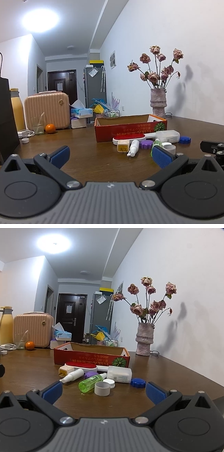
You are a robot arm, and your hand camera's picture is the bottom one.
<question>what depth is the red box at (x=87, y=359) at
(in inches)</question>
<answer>Its depth is about 20.6 inches.</answer>
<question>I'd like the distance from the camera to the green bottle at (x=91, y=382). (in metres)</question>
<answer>0.342 metres from the camera.</answer>
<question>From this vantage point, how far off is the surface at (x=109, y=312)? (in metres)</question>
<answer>The surface at (x=109, y=312) sits about 3.460 metres away.</answer>
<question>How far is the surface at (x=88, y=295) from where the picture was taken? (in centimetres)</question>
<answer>Somewhere near 493.3 centimetres.</answer>
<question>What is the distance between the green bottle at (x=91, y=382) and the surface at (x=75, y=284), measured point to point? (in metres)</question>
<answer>About 5.208 metres.</answer>
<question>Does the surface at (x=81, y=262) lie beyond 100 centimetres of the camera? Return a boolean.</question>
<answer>True</answer>
